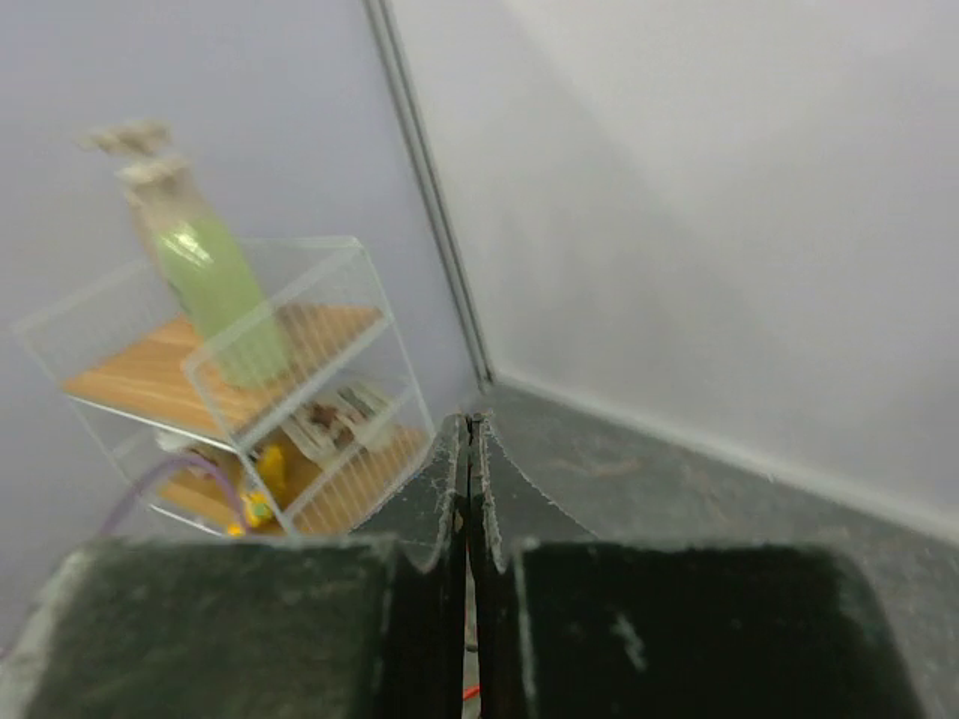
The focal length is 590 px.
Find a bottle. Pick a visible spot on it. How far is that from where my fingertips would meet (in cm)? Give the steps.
Where the fingertips would meet: pixel (468, 432), depth ≈ 14.9 cm
Bottle: pixel (204, 268), depth ≈ 43.5 cm
Forward = object depth − fingertip depth = 43.5 − 14.9 = 28.6 cm
Right of the fingertips ≈ -20.1 cm
Down from the fingertips ≈ -8.7 cm
Distance = √(forward² + right² + down²) = √(28.6² + (-20.1)² + (-8.7)²) = 36.0 cm
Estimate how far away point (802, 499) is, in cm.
74.8
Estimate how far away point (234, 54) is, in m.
0.738
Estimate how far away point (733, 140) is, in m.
0.624
